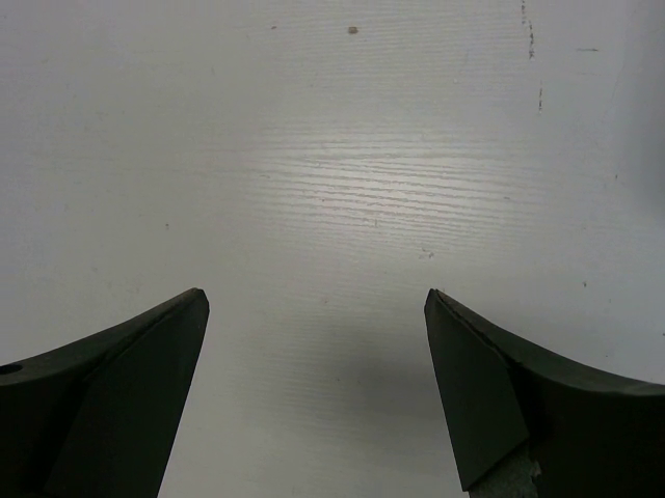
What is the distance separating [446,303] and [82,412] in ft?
0.324

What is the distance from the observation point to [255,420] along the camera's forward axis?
282 millimetres

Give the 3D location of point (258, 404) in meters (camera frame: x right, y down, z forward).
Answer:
(-0.052, 0.103, 0.281)

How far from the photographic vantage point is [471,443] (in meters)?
0.103

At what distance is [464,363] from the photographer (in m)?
0.108

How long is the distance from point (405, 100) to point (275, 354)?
0.189 metres

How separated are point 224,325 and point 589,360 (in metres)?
0.233

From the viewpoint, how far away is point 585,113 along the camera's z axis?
0.783 feet

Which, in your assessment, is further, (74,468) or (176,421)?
(176,421)

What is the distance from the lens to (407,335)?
260 mm

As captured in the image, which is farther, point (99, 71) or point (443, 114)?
point (99, 71)

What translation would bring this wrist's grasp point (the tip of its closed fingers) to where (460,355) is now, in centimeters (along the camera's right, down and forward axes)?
(4.1, 1.1, -3.8)

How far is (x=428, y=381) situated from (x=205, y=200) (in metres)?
0.195

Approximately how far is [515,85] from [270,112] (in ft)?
0.517

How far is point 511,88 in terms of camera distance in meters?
0.247

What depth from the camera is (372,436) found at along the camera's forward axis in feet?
0.870

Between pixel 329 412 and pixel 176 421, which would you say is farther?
pixel 329 412

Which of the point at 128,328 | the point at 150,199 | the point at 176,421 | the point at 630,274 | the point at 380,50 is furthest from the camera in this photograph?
the point at 150,199

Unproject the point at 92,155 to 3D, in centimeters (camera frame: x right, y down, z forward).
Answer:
(-18.2, -7.6, 30.6)

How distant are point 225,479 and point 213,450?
0.022m

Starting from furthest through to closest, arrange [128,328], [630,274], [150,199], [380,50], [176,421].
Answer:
1. [150,199]
2. [380,50]
3. [630,274]
4. [176,421]
5. [128,328]

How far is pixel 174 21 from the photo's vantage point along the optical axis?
0.957 feet

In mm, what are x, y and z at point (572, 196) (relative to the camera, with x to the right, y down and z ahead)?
(142, -35, 240)

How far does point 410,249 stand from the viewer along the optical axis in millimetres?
260

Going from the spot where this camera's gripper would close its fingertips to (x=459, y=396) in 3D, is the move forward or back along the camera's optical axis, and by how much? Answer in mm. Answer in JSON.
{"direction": "back", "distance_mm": 38}

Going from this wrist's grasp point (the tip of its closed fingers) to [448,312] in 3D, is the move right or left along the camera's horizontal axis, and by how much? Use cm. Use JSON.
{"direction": "right", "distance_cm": 4.1}

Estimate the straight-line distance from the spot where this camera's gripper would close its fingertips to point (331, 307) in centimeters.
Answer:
12.2
